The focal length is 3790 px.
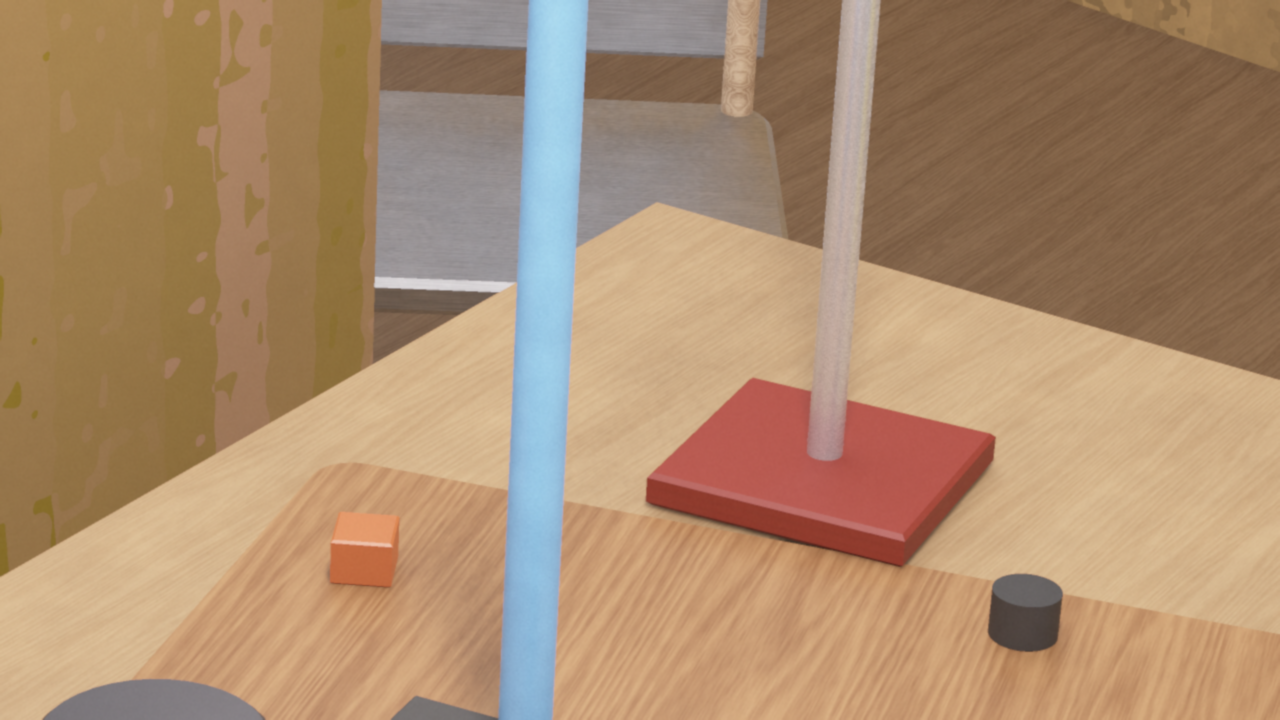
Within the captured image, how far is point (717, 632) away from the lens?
4.838 feet

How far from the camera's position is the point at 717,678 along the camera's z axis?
144.2 cm

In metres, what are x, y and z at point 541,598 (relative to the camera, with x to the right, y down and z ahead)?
(-0.034, 0.082, 1.308)

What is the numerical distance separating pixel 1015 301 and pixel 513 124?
39.94 inches

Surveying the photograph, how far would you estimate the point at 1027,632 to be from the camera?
147.0 cm

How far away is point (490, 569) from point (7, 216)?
342 millimetres

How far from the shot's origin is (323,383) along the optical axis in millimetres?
1986

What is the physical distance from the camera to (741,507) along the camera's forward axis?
61.05 inches

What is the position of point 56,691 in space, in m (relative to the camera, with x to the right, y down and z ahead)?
(-0.217, 0.123, 1.409)

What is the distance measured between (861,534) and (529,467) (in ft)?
0.913

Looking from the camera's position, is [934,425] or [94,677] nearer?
[94,677]

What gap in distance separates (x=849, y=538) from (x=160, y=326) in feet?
1.488

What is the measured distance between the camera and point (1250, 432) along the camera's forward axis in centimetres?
166.8

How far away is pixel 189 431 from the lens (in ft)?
6.204

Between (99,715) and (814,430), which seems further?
(814,430)

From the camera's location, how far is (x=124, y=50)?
5.779 feet

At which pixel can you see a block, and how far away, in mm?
[364,549], 1486 mm

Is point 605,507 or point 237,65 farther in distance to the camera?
point 237,65
